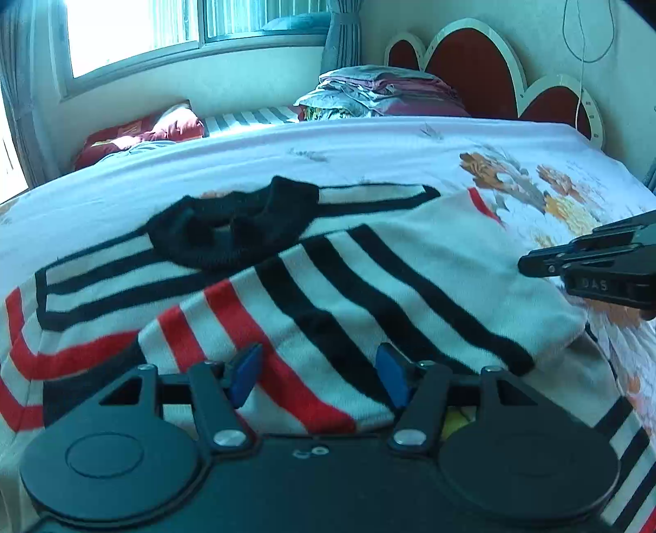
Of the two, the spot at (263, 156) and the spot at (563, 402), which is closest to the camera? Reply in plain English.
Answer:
The spot at (563, 402) is closest.
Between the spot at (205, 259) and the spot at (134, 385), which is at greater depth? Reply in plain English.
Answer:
The spot at (205, 259) is the more distant one.
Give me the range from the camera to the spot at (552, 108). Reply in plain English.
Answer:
The camera is 30.7 inches from the spot at (552, 108).
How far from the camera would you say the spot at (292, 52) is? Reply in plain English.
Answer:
The spot at (292, 52) sits about 57.1 inches away.
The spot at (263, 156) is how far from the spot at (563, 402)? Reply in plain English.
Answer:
I get 15.4 inches.
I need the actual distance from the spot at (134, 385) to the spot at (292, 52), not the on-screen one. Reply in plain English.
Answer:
Best guess: 76.5 inches.
